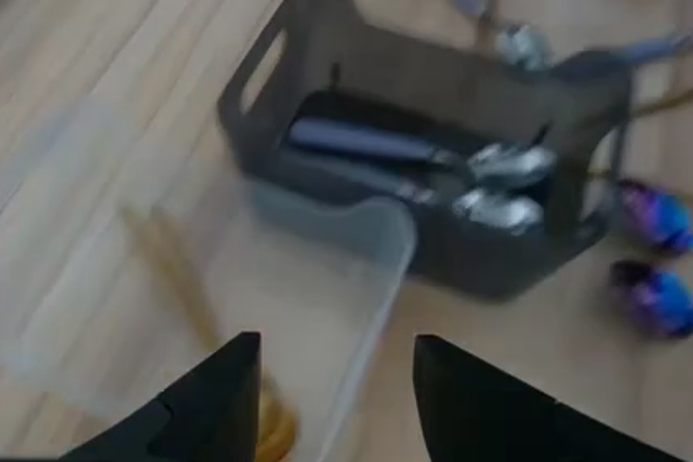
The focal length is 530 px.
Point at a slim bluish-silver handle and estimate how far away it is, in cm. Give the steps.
Location: (330, 135)
Endpoints: (290, 128), (438, 155)
Size in pixels = sqrt((438 - 290)^2 + (155 - 128)^2) = 150 px
True size: about 9.8 cm
Distance from the camera = focal length * true size / size in pixels = 530 * 9.8 / 150 = 34.6 cm
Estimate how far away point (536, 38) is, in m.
0.393
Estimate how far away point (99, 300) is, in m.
0.303
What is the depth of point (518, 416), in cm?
7.0
